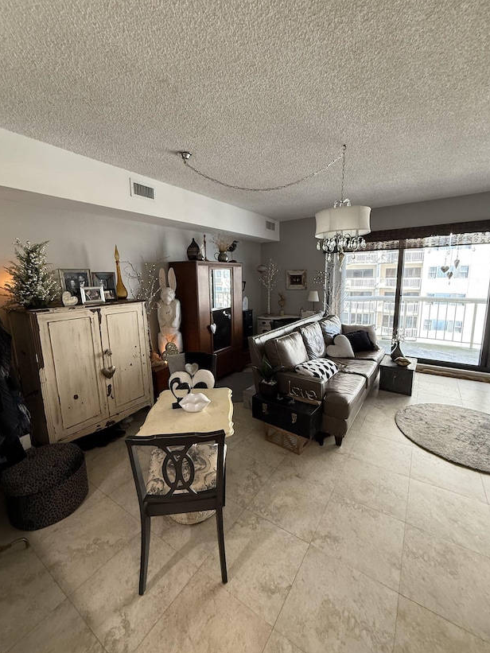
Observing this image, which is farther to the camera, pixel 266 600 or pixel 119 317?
pixel 119 317

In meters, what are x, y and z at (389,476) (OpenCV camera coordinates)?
(1.14, 1.18, 2.13)

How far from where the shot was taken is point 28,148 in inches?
78.5

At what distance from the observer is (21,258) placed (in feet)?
6.85

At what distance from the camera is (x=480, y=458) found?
229 cm

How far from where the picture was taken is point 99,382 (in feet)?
8.21

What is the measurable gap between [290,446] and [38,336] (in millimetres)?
2283

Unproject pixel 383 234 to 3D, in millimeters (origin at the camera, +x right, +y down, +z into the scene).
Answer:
(2264, -1512, 4342)

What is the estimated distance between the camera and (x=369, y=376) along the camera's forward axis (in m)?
3.16

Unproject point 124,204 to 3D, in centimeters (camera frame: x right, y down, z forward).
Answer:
(-120, -121, 265)

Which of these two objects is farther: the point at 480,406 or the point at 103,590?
the point at 480,406

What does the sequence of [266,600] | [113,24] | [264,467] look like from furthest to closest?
1. [264,467]
2. [266,600]
3. [113,24]

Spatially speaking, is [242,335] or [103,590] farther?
[242,335]

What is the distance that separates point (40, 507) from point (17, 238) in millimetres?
2124

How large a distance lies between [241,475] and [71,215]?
2.92m

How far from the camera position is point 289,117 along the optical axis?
1.81 meters

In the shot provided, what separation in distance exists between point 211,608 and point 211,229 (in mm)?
3763

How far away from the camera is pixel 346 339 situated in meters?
3.73

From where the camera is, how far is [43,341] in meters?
2.09

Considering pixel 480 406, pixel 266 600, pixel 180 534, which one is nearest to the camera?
pixel 266 600

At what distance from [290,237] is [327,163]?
107 inches

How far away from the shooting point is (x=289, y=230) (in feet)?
17.3

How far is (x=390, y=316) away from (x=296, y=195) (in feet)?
9.04
